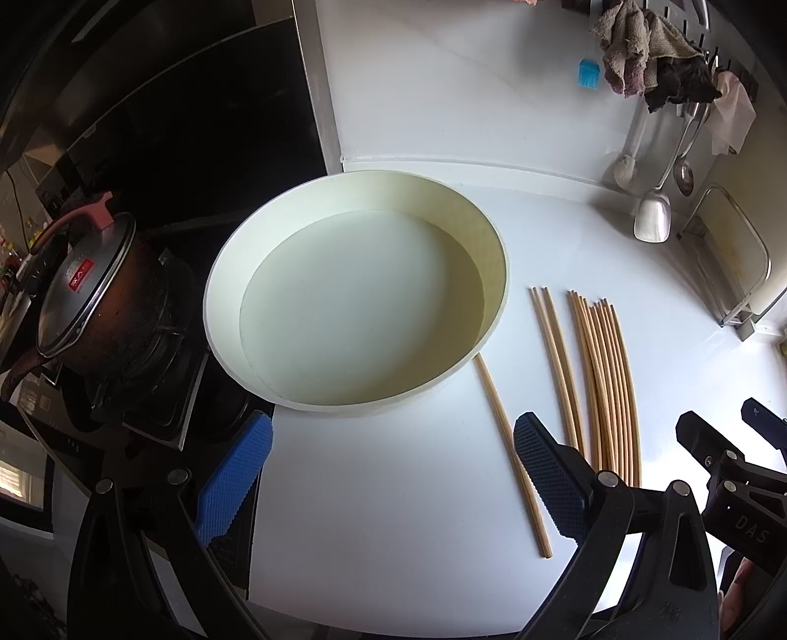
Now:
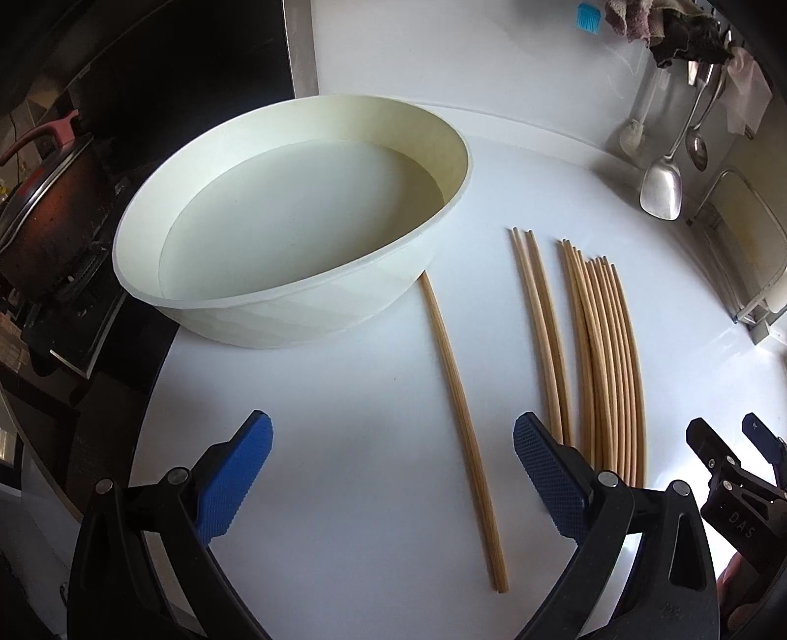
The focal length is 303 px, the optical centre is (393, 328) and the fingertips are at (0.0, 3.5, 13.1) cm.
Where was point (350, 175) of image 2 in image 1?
[398, 252]
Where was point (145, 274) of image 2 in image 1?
[235, 356]
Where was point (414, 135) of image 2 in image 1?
[447, 212]
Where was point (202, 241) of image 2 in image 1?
[281, 322]
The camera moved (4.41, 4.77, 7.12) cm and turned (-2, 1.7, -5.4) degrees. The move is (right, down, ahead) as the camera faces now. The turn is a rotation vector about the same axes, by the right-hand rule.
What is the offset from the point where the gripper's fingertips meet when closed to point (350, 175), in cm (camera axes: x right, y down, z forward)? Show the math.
In image 1: (398, 252)
Lens distortion: too large to triangulate
Depth ~ 25.2 cm
Right of the camera ~ -3.9 cm
Down from the camera ~ -14.2 cm
From the fingertips = (right, down, depth) - fingertips = (-3.9, -14.2, 25.2) - (0.0, 3.5, 13.1) = (-3.9, -17.7, 12.1) cm
Between the fingers? no
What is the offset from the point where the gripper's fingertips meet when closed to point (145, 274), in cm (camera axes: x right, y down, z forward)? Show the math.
In image 1: (235, 356)
Lens distortion: too large to triangulate
Depth ~ 17.2 cm
Right of the camera ~ -19.1 cm
Down from the camera ~ -4.1 cm
From the fingertips = (right, down, depth) - fingertips = (-19.1, -4.1, 17.2) - (0.0, 3.5, 13.1) = (-19.1, -7.6, 4.1) cm
Between the fingers? no
